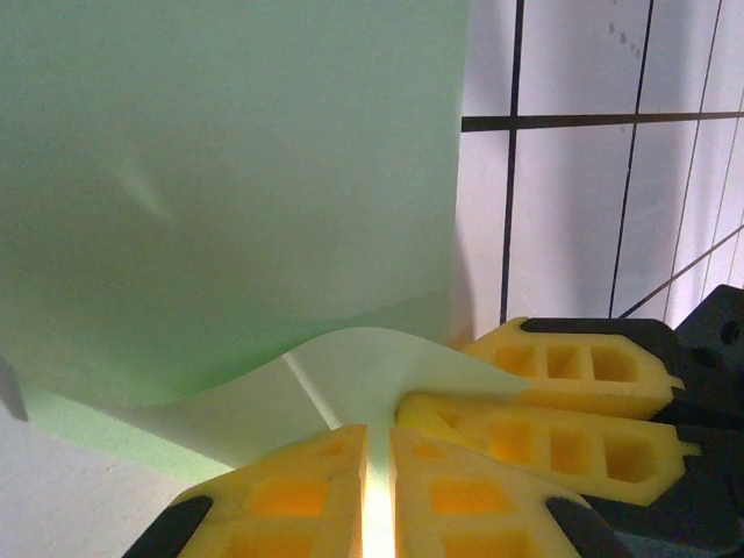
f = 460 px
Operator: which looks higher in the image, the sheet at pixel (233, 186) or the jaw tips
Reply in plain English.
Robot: The sheet at pixel (233, 186) is higher in the image.
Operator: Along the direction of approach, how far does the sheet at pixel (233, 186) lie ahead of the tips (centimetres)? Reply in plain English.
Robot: The along-axis distance from the fingertips to the sheet at pixel (233, 186) works out to 1.3 centimetres.
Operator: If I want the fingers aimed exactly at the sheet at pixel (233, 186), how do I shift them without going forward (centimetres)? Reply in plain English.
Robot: The sideways and vertical offset from the gripper's axis to the sheet at pixel (233, 186) is 2.6 centimetres to the left and 5.1 centimetres up.
